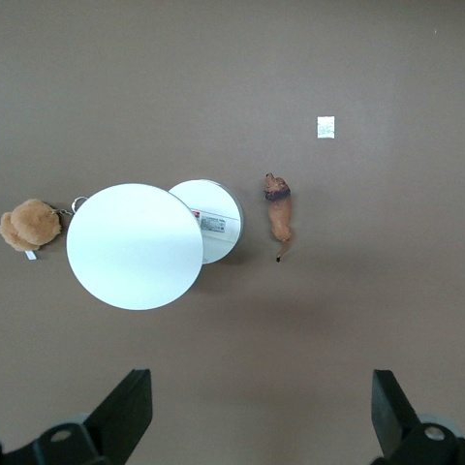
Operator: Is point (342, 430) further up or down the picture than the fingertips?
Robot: down
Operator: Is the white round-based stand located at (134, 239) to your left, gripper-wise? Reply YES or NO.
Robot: YES
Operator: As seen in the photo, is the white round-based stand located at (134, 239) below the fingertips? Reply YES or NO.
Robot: NO
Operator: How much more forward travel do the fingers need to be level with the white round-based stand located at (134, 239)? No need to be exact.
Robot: 17 centimetres
